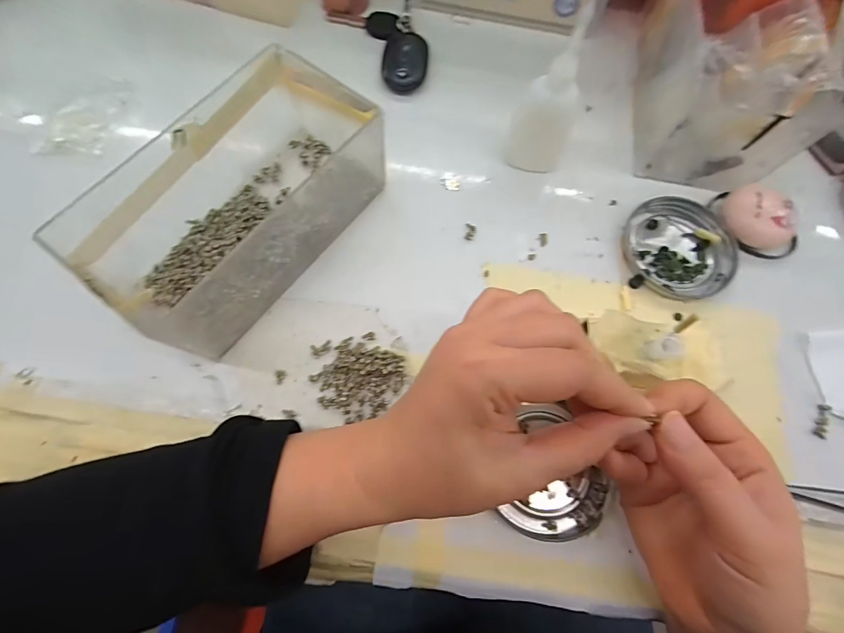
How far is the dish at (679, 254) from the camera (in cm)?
28.5
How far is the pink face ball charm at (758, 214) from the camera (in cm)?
28.4
